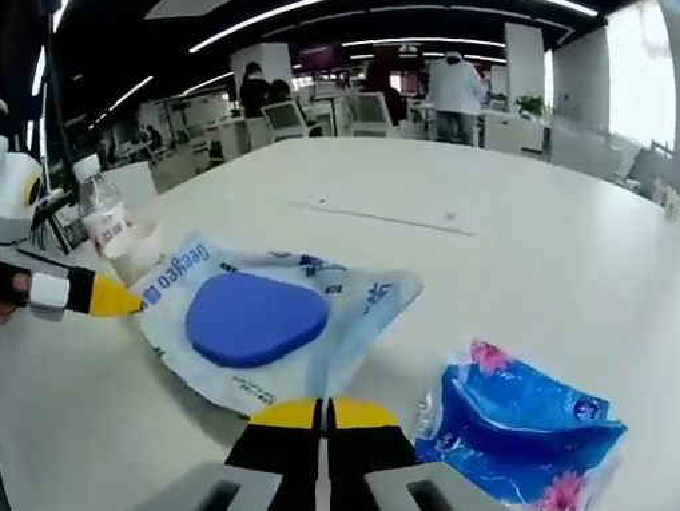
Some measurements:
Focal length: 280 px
<question>How far into the scene is the surface at (262, 111), counting from the camera?</question>
<answer>2615 mm</answer>
<question>Which one is more distant from the lens: the surface at (539, 373) or the blue tissue pack at pixel (520, 436)?</question>
<answer>The surface at (539, 373)</answer>
<question>I want the one farther from the camera, the surface at (512, 383) or the surface at (195, 276).</question>
<answer>The surface at (195, 276)</answer>
<question>Please tell me the depth of the surface at (364, 415) as seen from the camera.</question>
<answer>91 mm</answer>
<question>If you measured from the camera, would the surface at (442, 280) or the surface at (449, 90) be closer?</question>
<answer>The surface at (442, 280)</answer>
